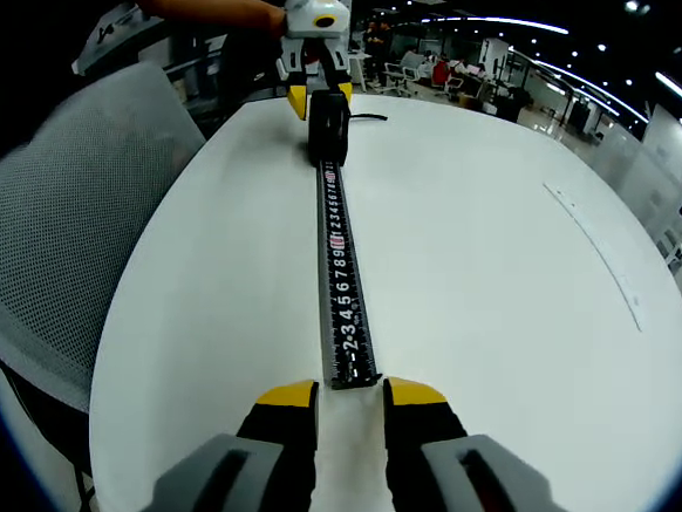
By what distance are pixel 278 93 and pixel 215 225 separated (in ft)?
3.217

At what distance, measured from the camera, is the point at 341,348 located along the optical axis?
0.127m

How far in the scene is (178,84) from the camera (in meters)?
0.906

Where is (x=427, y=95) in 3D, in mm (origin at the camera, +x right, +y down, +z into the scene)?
(1533, -2974, 3668)

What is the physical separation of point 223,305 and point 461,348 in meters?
0.166

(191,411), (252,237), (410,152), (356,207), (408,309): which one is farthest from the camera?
(410,152)

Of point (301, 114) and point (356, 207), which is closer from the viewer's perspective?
point (356, 207)

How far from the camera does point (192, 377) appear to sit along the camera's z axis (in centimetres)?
12.4

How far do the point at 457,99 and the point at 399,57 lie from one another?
1.365 metres

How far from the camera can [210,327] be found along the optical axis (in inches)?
5.82

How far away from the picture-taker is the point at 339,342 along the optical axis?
12.9 centimetres

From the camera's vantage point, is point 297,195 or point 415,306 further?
point 297,195

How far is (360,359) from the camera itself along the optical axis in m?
0.123

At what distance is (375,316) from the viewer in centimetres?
15.8

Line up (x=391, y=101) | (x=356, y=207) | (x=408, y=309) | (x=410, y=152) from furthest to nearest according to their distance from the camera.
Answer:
1. (x=391, y=101)
2. (x=410, y=152)
3. (x=356, y=207)
4. (x=408, y=309)

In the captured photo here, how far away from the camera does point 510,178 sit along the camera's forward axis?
30.7 cm

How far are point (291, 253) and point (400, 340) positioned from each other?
104 mm

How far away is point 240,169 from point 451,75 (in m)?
5.238

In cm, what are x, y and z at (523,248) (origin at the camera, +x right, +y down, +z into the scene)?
(18.7, -0.9, 20.6)

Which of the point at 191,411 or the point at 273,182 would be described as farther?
the point at 273,182

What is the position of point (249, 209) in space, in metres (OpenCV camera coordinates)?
(-0.090, -0.046, 0.228)

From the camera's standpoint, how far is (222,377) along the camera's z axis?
0.414ft

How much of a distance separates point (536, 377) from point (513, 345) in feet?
0.109
